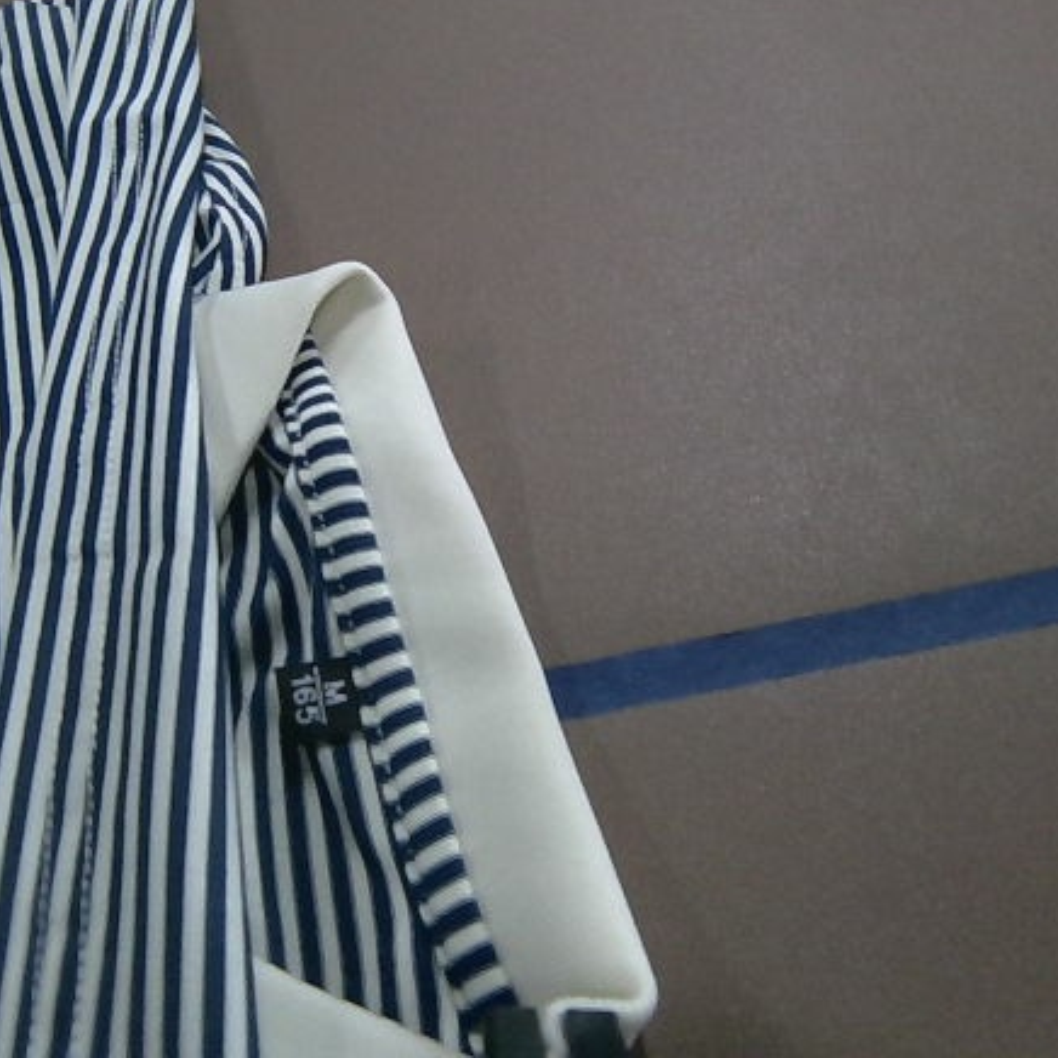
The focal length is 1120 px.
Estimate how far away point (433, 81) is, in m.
0.290
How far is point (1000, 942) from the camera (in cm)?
16.1
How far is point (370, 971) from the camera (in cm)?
17.1
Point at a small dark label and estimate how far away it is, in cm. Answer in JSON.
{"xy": [321, 712], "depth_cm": 18.9}
